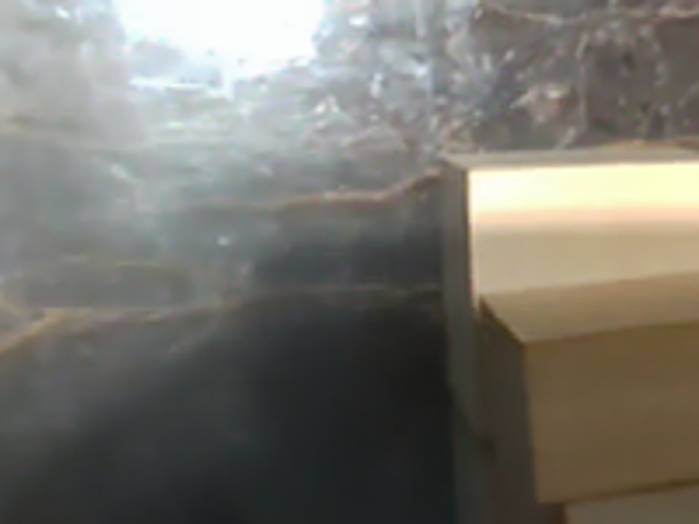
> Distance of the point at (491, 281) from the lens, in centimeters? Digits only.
27.4
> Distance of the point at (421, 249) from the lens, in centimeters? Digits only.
32.5
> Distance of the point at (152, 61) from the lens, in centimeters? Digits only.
31.7
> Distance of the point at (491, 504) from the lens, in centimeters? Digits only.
28.2
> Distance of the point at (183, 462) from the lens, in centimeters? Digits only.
32.7
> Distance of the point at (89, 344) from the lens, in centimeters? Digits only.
32.3
